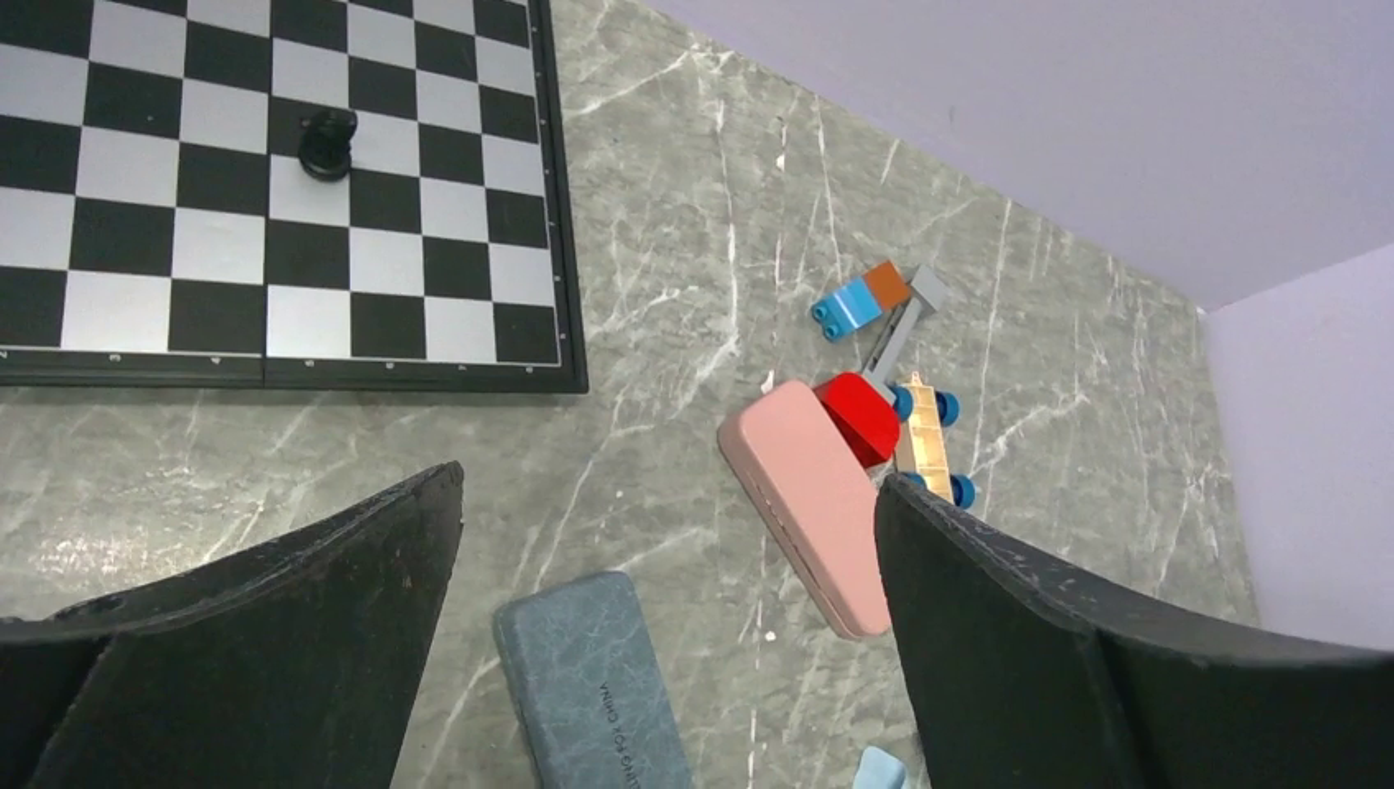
The span of the red block located at x=858, y=410 along its longest direction is 6.6 centimeters.
Between the red block located at x=858, y=410 and the slate case located at x=577, y=658, the nearer to the camera turns out to be the slate case.
In camera coordinates, the pink case located at x=801, y=475 has a depth of 44.2 centimeters.
